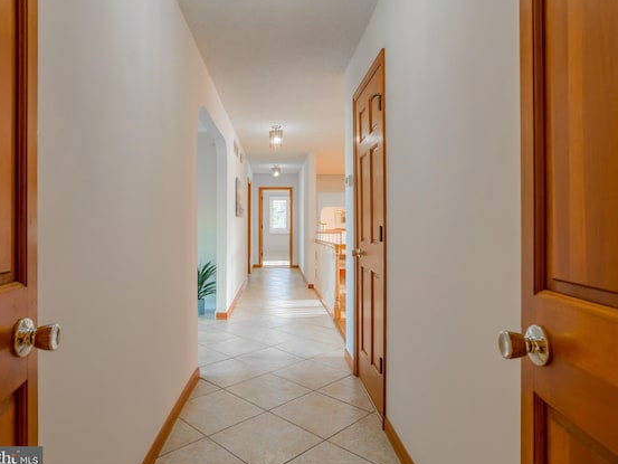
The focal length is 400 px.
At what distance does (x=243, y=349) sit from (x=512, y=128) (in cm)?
321

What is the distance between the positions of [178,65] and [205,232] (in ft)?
11.7

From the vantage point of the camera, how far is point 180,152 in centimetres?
255

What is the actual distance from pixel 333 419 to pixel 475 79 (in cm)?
196

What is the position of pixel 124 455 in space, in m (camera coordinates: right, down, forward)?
(-0.71, 0.86, 1.58)

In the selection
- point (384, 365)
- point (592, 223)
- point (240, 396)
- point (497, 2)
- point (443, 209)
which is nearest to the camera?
point (592, 223)

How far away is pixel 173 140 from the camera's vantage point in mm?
2386

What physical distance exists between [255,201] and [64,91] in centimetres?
981

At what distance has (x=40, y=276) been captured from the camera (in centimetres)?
103

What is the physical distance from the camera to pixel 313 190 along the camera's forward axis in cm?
760

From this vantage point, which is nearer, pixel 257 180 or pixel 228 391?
pixel 228 391

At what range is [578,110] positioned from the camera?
1.98ft

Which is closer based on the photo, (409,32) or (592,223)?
(592,223)

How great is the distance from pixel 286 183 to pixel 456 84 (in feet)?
32.0

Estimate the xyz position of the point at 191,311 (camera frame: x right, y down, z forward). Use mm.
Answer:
(-834, 565, 2901)

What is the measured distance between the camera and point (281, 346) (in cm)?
381

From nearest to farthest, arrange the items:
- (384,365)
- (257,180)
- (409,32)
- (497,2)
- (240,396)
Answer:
(497,2) < (409,32) < (384,365) < (240,396) < (257,180)

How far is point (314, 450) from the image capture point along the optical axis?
2034 mm

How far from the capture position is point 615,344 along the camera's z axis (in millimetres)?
518

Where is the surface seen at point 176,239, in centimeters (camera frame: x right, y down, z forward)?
(-79, 5, 244)

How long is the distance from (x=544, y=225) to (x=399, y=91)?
4.85 feet

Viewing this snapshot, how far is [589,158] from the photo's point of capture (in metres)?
0.58

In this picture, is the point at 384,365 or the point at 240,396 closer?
the point at 384,365
